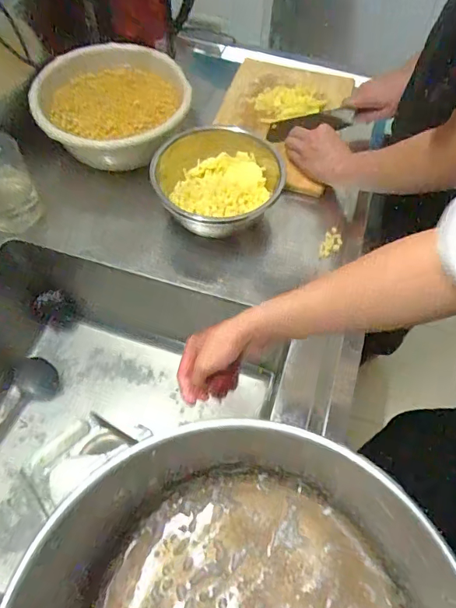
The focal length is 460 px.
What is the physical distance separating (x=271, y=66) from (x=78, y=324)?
2.271 ft

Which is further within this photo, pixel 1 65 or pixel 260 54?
pixel 260 54

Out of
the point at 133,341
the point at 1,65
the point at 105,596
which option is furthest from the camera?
the point at 133,341

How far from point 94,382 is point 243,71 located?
29.10 inches

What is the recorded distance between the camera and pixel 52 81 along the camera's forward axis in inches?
32.32

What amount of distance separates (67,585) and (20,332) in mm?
510

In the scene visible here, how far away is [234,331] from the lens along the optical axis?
51.8cm

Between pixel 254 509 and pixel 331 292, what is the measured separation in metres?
0.285

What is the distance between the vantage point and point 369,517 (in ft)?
1.666

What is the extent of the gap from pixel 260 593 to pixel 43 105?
819mm

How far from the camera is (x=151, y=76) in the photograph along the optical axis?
85.4 centimetres

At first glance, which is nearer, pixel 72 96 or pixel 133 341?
pixel 72 96

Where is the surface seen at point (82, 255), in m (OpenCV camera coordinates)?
(-0.242, -0.081, 0.757)

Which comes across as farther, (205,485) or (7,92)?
(7,92)

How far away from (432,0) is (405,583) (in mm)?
1458

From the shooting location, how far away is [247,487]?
0.562m

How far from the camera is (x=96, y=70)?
2.809ft

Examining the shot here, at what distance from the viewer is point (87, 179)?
83.9 cm

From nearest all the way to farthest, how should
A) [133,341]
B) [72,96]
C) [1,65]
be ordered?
[1,65] < [72,96] < [133,341]

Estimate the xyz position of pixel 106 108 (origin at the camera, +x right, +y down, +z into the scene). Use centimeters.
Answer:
(-21.9, -35.4, 82.7)

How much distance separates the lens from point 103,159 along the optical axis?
79.5 centimetres

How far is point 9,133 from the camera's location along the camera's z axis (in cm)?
76.3

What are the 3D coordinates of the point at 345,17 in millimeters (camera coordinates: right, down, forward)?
(375, -917, 1462)
